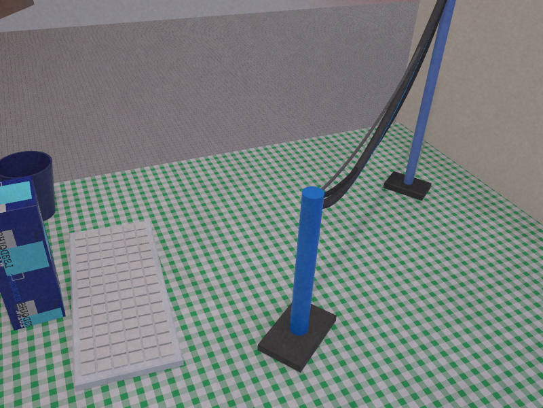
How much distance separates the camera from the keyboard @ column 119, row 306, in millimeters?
~708 millimetres
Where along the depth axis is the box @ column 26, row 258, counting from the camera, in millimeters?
~635 millimetres
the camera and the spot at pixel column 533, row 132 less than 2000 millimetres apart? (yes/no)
yes
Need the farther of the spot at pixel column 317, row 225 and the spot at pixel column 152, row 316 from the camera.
the spot at pixel column 152, row 316
